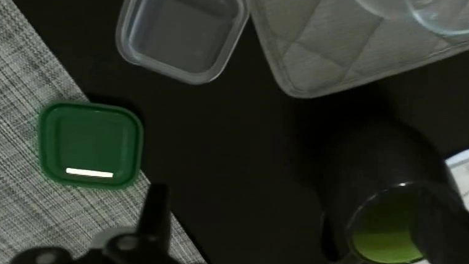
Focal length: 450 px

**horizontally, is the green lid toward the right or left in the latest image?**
left

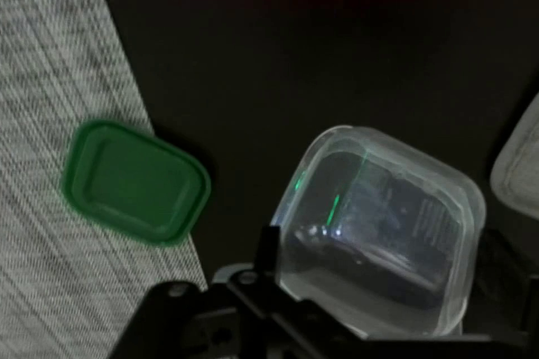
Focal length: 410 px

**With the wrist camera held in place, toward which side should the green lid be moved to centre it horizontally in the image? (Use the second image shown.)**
right

